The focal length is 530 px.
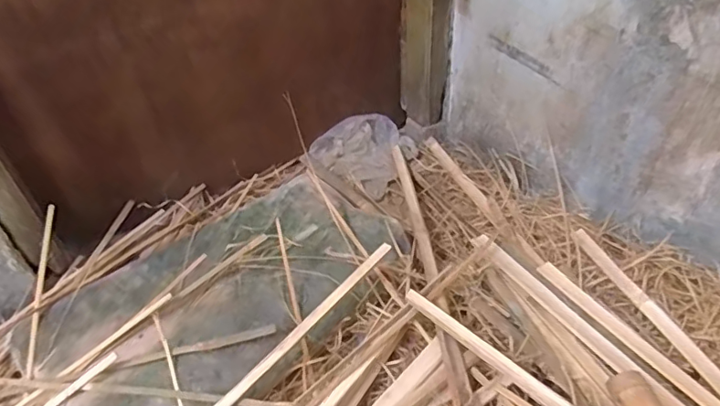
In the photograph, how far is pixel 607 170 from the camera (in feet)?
2.834

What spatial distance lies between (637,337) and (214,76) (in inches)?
32.60

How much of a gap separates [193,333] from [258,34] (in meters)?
0.551

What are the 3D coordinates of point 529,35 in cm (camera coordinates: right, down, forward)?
(29.0, -28.7, 89.9)

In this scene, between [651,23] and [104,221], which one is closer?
[651,23]

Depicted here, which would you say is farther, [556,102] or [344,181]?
[344,181]

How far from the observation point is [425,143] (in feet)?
3.964

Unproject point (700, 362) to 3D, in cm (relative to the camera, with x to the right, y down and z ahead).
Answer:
(43.4, 20.3, 67.0)

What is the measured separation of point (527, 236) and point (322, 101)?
0.511m

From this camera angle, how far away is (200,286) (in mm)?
855

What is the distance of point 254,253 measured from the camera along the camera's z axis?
35.32 inches

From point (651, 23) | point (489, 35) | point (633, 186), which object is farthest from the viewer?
point (489, 35)

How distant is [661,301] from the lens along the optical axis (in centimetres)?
76.2

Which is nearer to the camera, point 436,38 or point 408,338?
point 408,338

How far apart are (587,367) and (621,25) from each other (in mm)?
478

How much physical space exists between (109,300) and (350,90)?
64.8 centimetres

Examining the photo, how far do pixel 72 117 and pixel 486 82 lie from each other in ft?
2.597

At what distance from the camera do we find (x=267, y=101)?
1.078 metres

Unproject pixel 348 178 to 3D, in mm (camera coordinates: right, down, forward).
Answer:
(-25, -54, 1166)

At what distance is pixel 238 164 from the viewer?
44.85 inches

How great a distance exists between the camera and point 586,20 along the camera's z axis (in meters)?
0.790

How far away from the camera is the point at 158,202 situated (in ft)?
3.483

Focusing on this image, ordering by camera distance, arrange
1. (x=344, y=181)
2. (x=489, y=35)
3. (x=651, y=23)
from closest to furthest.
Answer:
(x=651, y=23)
(x=489, y=35)
(x=344, y=181)
